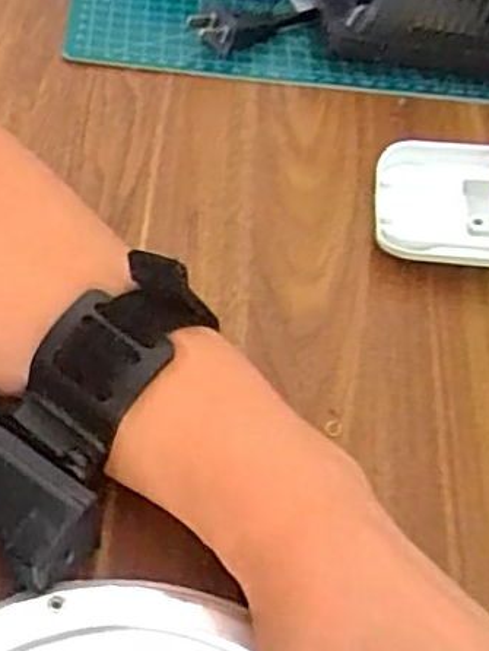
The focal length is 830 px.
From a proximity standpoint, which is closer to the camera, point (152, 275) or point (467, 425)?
point (152, 275)

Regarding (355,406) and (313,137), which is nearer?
(355,406)

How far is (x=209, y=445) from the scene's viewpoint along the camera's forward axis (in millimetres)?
249

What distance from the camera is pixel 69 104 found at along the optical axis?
421 millimetres

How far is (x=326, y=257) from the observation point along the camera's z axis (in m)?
0.38

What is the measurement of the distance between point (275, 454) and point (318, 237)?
0.539 feet

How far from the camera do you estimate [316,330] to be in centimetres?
35.8

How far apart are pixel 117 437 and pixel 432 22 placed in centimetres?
32.0

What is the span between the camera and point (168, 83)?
0.44 meters

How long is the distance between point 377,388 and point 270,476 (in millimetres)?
113

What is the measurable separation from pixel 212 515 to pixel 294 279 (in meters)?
0.15

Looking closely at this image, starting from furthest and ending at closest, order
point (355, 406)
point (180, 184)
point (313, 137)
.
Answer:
point (313, 137) > point (180, 184) > point (355, 406)

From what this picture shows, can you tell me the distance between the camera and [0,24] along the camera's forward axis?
45.5cm

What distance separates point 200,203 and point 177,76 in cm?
9.7

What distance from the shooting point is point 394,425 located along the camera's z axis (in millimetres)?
338

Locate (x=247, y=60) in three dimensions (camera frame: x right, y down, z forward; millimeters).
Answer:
(0, -142, 458)

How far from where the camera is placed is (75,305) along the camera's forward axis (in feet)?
0.86

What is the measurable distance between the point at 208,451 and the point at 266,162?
207 millimetres

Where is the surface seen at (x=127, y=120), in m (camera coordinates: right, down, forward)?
(-0.060, -0.104, 0.420)

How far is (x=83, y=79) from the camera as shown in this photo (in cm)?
43.4

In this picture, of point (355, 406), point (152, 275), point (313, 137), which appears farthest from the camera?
point (313, 137)

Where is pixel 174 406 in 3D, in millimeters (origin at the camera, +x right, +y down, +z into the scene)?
(-22, 25, 252)

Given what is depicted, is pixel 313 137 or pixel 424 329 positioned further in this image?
pixel 313 137
